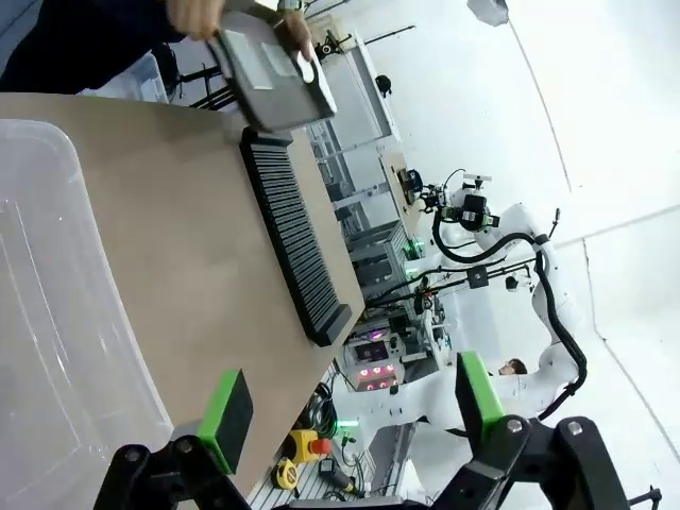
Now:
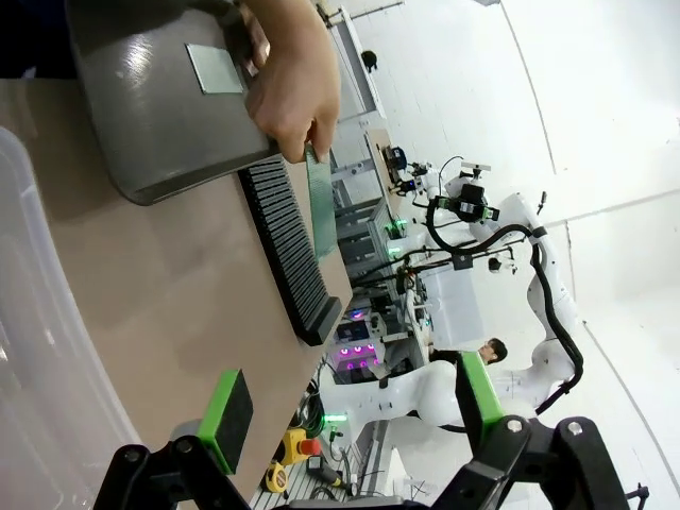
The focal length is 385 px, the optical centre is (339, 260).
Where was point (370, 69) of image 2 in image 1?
[384, 94]
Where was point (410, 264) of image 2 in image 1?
[428, 285]
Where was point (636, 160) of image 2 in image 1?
[650, 173]
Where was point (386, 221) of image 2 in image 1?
[403, 242]
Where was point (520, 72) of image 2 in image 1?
[531, 91]
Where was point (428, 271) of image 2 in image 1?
[445, 290]
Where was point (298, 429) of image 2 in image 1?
[309, 431]
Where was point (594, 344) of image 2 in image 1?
[614, 361]
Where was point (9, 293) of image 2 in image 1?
[48, 268]
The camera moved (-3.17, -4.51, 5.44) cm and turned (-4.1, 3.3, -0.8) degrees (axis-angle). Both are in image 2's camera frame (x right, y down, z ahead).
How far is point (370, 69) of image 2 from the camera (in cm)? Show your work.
Same point in image 1: (384, 94)
Lens distortion: too large to triangulate
Depth by eye ≈ 332.5 cm
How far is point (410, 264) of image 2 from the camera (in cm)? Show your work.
Same point in image 1: (428, 285)
Lens distortion: small
Without the rotation = (428, 285) rotated by (4.1, -3.3, 0.8) degrees = (405, 258)
Parallax in y = 258 − 264 = -6 px, too small to triangulate
Depth by eye ≈ 280.9 cm
